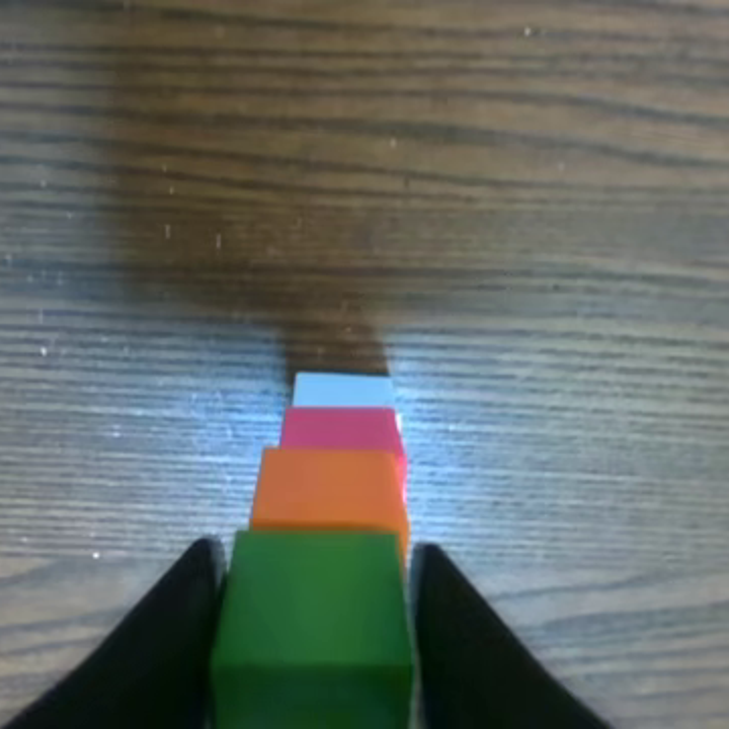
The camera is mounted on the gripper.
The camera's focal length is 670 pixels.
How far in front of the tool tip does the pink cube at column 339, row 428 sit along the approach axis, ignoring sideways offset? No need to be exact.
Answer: 2 in ahead.
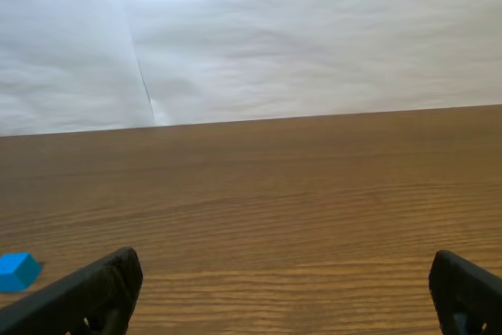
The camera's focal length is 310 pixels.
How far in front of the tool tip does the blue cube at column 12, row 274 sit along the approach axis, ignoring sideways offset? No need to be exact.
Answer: 5 in ahead.
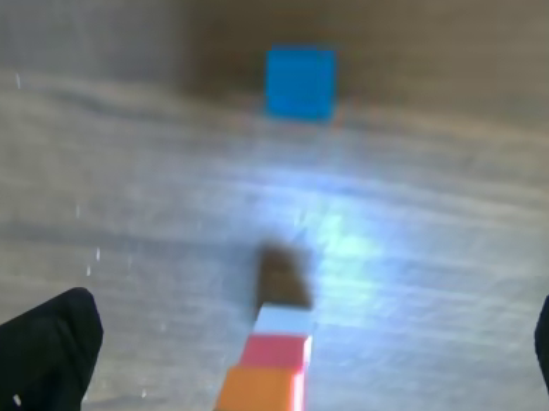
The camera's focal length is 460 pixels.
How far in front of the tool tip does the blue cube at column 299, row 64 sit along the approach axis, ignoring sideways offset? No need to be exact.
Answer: 4 in ahead.
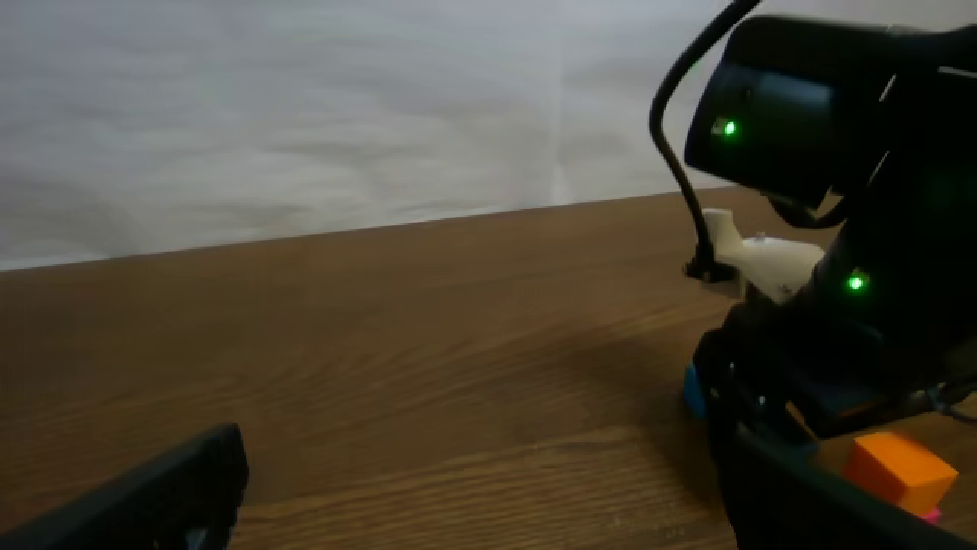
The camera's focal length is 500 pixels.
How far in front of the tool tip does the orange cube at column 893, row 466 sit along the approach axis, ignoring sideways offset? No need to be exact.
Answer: 4 in ahead.
